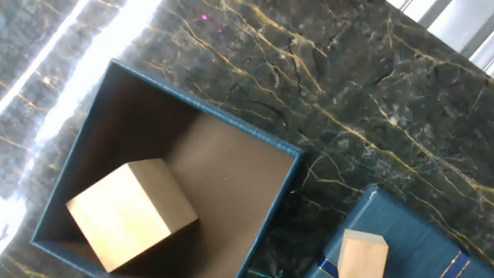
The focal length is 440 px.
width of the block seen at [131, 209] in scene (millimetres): 79
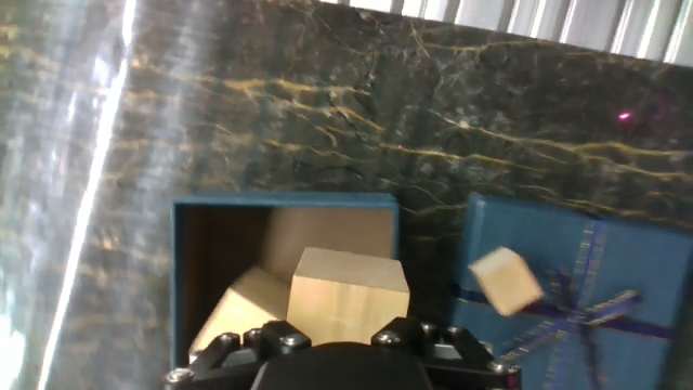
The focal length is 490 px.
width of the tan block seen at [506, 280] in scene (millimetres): 32
